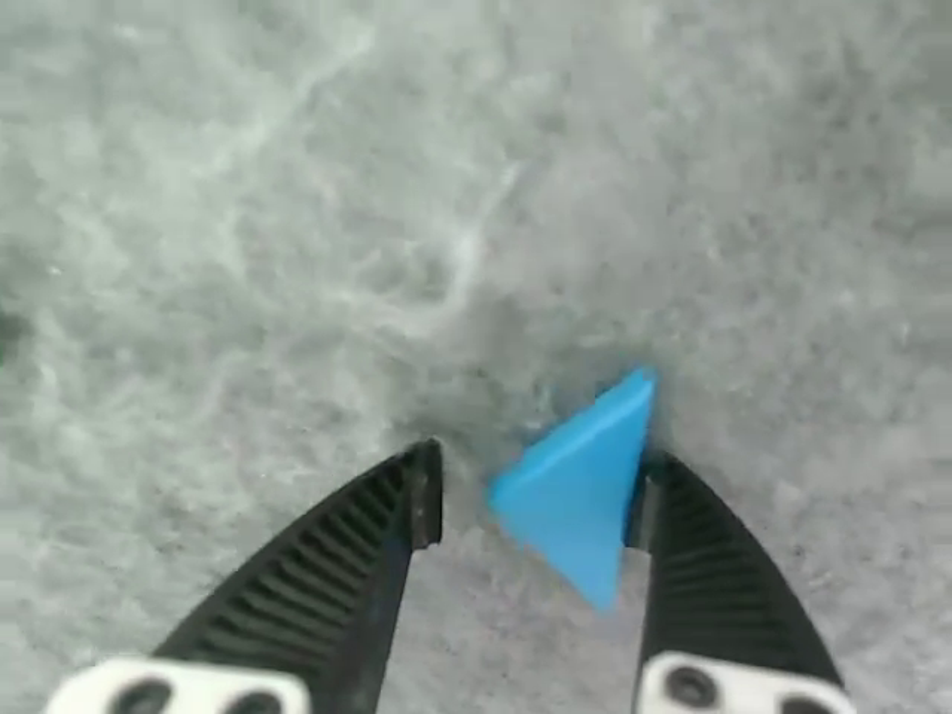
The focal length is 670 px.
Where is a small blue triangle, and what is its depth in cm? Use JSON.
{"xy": [560, 502], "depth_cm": 12.0}
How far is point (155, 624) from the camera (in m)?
0.14
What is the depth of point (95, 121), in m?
0.10
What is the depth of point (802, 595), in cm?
13.7
